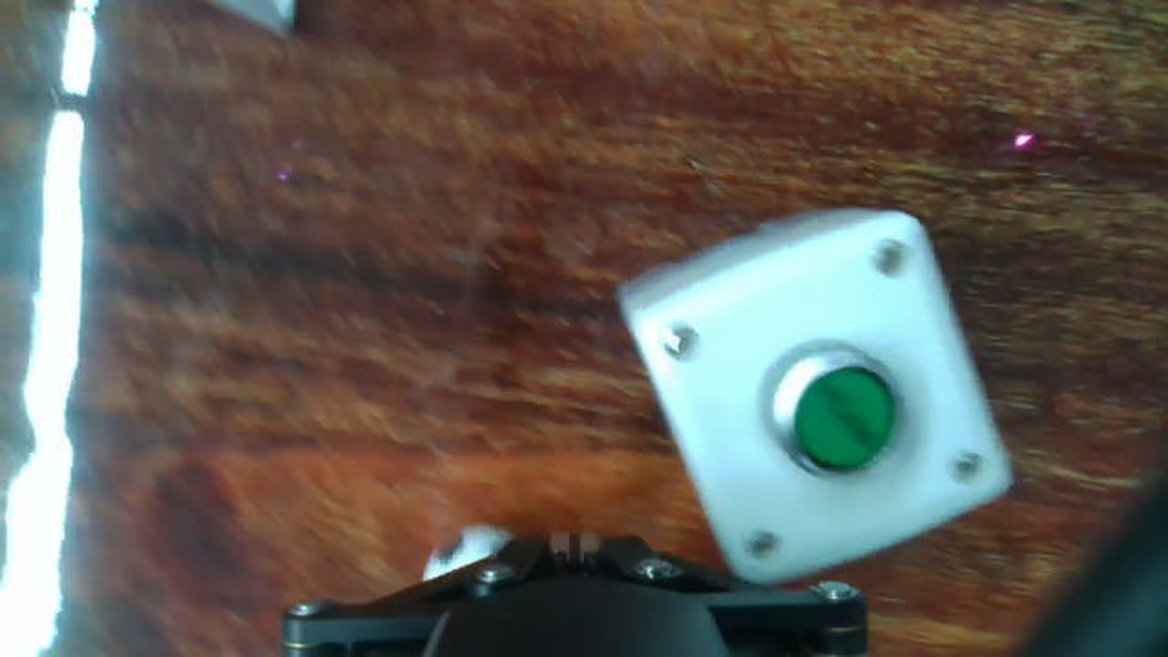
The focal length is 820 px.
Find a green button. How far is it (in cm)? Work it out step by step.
Position in the image: (845, 411)
Edges: (844, 369), (844, 469)
Span in pixels = 469 - 369 = 100 px
Physical span: about 2.2 cm
Distance from the camera = focal length * physical span / span in pixels = 820 * 2.2 / 100 = 18.0 cm
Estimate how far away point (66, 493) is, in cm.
26.7
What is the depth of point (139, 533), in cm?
26.9
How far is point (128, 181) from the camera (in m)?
0.25
